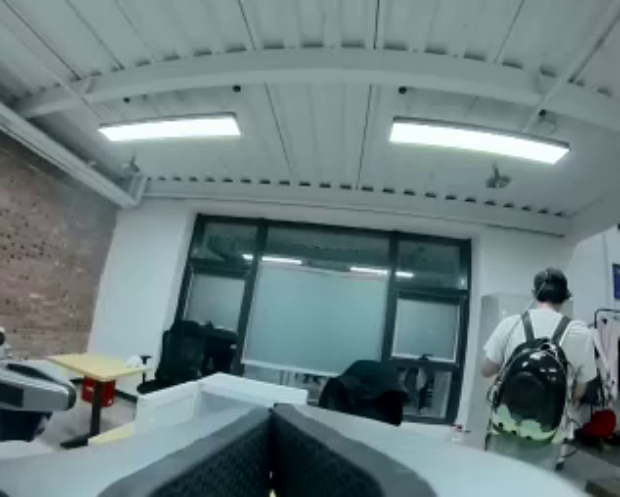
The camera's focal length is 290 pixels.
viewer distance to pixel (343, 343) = 3.4 m
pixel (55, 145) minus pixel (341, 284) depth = -1.3 m
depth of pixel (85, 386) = 2.6 m
